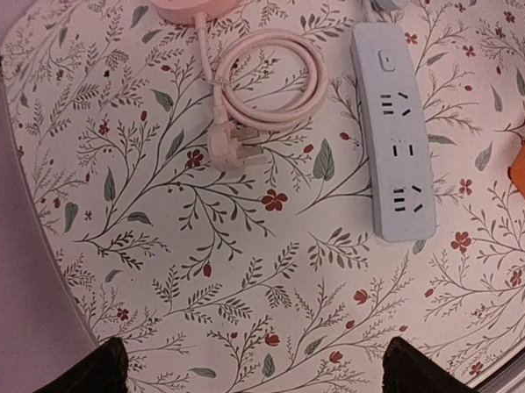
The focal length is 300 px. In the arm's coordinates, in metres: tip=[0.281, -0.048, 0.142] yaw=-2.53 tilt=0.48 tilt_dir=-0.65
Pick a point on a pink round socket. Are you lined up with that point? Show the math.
Pink round socket: pixel (180, 12)
Where the gripper would land: (283, 276)
Offset right in the picture ~ -0.088 m
Offset up in the picture ~ 0.232 m
Picture right, in the arm's axes = (cos(yaw), sin(yaw)) = (cos(-2.53), sin(-2.53)) = (-0.819, -0.574)
Picture up, in the arm's axes = (-sin(yaw), cos(yaw)) = (0.574, -0.819)
Move = offset right * picture right + offset up * picture up = -0.088 * (-0.819, -0.574) + 0.232 * (0.574, -0.819) = (0.205, -0.139) m
Goal = tip + move = (0.281, -0.048) + (0.205, -0.139) = (0.486, -0.187) m
Length of the move = sqrt(0.205**2 + (-0.139)**2) = 0.248 m
Lined up (within 0.02 m)? 0.248 >= 0.02, so no
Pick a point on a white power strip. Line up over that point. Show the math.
White power strip: pixel (392, 116)
Where the gripper would land: (283, 276)
Offset right in the picture ~ 0.082 m
Offset up in the picture ~ 0.119 m
Picture right, in the arm's axes = (cos(yaw), sin(yaw)) = (cos(-2.53), sin(-2.53)) = (-0.819, -0.574)
Picture up, in the arm's axes = (-sin(yaw), cos(yaw)) = (0.574, -0.819)
Move = offset right * picture right + offset up * picture up = 0.082 * (-0.819, -0.574) + 0.119 * (0.574, -0.819) = (0.001, -0.145) m
Goal = tip + move = (0.281, -0.048) + (0.001, -0.145) = (0.282, -0.193) m
Length of the move = sqrt(0.001**2 + (-0.145)**2) = 0.145 m
Lined up before moving (within 0.02 m)? 0.145 >= 0.02, so no
